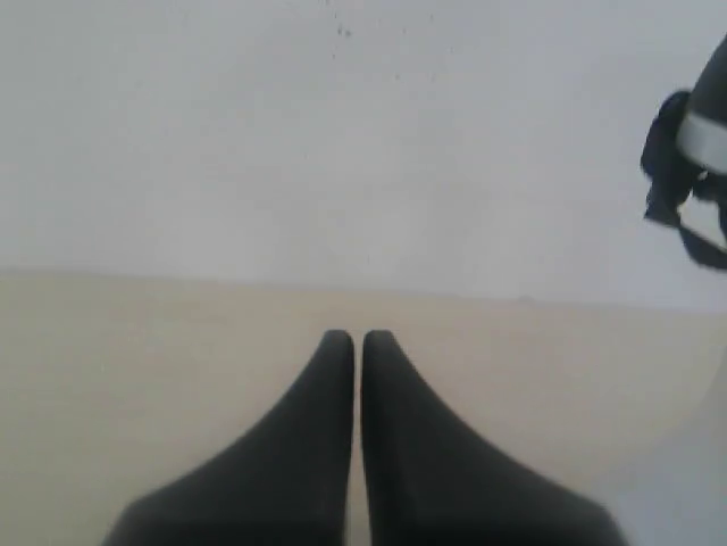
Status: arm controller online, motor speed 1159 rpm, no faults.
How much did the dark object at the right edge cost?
The photo can't tell me what it cost.

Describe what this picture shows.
A blurry view past two dark gripper fingers shows a plain tan surface in front of a pale wall, with a dark and whitish object partly in view at the right edge.

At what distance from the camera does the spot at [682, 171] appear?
0.293 meters

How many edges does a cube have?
A cube has 12 edges.

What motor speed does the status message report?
1159 rpm

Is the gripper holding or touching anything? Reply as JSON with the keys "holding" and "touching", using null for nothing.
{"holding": null, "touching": null}

